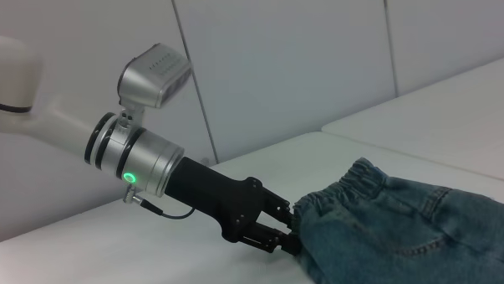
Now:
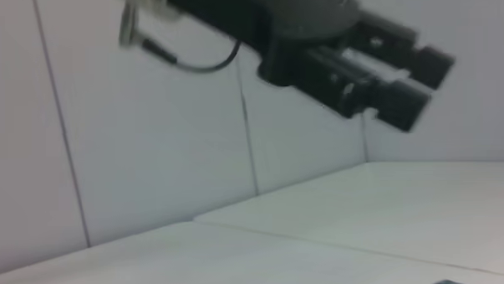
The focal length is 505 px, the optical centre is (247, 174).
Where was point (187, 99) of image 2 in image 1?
out of view
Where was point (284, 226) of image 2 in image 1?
[426, 143]
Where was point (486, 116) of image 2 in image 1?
out of view
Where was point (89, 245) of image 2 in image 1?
[218, 161]
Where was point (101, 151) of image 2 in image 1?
[223, 64]
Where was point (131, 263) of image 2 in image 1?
hidden
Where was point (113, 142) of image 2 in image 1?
[234, 54]
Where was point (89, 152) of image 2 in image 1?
[211, 67]
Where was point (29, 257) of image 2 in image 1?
hidden
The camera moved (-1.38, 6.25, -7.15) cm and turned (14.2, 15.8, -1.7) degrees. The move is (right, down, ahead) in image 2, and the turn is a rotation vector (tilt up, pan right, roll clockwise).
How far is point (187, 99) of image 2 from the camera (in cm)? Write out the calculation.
Same point in image 1: out of view, so can't triangulate
Estimated depth: about 98.8 cm
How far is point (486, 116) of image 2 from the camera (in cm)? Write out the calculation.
Same point in image 1: out of view, so can't triangulate
Estimated depth: about 109.0 cm
